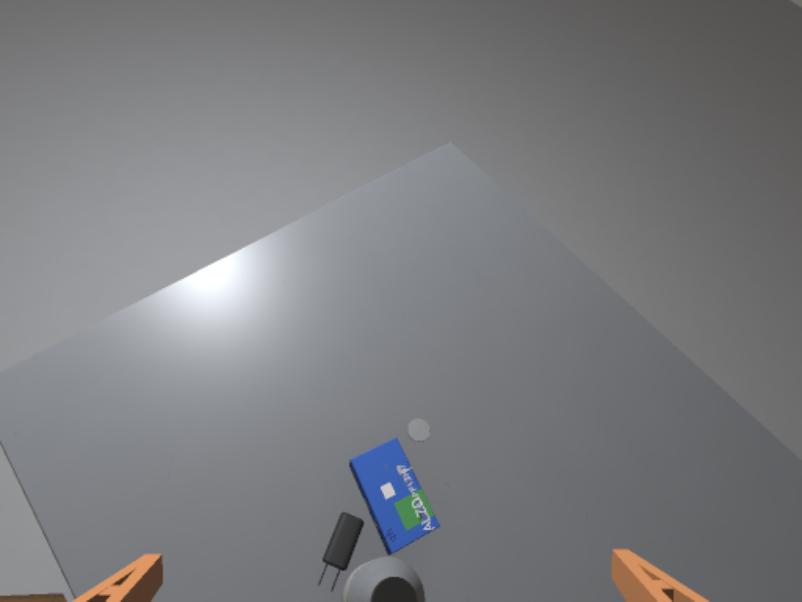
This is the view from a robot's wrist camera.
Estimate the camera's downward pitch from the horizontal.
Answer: About 59°
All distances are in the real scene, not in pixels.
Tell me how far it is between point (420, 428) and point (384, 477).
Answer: About 3.0 in
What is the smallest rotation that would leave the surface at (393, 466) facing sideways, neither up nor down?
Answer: About 90°
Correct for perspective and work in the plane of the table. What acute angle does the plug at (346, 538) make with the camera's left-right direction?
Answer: About 69°
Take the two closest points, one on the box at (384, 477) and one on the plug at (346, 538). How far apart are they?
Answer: About 0.4 in
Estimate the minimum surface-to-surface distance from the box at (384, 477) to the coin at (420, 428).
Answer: About 0.8 in
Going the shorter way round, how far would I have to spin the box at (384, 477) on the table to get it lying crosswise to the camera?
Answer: About 63°
